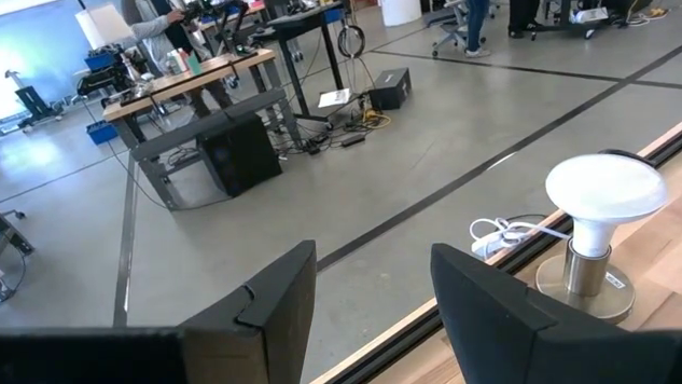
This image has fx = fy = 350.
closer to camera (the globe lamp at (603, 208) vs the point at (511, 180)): globe lamp at (603, 208)
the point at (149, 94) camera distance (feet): 8
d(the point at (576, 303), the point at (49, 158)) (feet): 20
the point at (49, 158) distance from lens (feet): 16
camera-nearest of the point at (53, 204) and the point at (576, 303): point at (576, 303)
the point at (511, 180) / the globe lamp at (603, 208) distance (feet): 6
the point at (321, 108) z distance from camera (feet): 11
